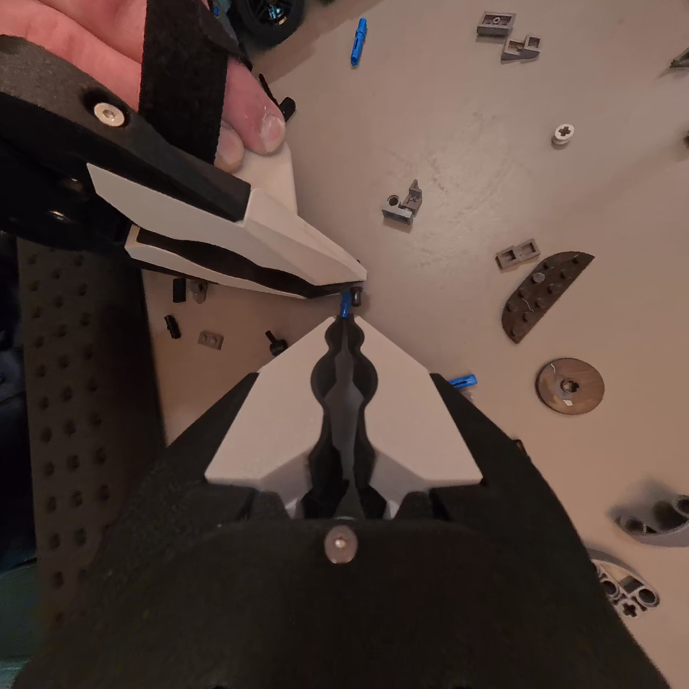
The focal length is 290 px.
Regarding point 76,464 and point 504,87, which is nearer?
point 504,87

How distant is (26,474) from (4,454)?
2.4 centimetres

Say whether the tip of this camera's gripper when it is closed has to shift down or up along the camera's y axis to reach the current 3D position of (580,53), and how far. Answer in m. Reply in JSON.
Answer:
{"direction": "up", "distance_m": 0.123}

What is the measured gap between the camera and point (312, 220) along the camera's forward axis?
17.1 centimetres

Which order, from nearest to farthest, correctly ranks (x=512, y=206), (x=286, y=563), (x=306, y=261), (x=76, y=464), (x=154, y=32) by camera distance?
(x=286, y=563) < (x=154, y=32) < (x=306, y=261) < (x=512, y=206) < (x=76, y=464)

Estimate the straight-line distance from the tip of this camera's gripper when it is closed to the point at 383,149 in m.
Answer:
0.10

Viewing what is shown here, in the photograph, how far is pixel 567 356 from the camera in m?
0.13

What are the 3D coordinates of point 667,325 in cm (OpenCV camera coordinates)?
(13.1, -0.8, 11.7)

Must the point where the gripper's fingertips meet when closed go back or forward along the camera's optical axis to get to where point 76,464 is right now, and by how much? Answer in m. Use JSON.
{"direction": "forward", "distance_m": 0.025}

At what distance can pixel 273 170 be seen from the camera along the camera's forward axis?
11.6 cm

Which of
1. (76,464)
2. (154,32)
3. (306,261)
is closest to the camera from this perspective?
(154,32)

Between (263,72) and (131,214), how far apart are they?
0.17m

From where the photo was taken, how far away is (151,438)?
0.585ft

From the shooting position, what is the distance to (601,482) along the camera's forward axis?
11.9 centimetres

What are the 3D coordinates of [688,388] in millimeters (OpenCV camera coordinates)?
(135, 17, 113)

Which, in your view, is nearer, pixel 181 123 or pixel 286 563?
pixel 286 563

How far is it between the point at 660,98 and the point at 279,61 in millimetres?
206

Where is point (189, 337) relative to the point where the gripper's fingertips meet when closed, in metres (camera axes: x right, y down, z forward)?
(-0.102, 0.010, 0.036)

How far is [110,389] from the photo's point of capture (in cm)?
17.7

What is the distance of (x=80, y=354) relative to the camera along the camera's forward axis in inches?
7.33

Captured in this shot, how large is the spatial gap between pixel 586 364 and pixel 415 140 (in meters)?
0.14

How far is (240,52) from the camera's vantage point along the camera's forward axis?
0.297ft

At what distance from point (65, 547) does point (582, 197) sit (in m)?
0.34

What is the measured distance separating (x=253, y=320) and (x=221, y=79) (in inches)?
4.39

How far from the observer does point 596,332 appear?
124 mm

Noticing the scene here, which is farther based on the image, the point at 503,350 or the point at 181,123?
the point at 503,350

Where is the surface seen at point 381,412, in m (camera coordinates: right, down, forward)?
(0.010, 0.019, 0.080)
